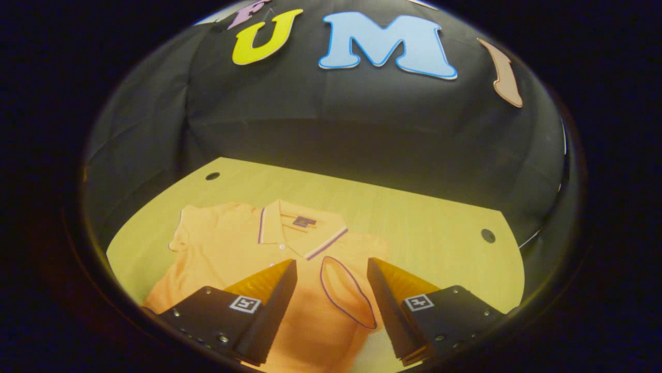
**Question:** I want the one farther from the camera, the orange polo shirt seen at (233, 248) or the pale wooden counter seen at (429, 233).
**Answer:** the pale wooden counter

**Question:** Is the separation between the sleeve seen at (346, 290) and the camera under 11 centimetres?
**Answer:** nope

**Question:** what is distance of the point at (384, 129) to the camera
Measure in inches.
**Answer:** 14.3 inches

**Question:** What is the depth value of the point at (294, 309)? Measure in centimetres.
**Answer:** 16.6 centimetres

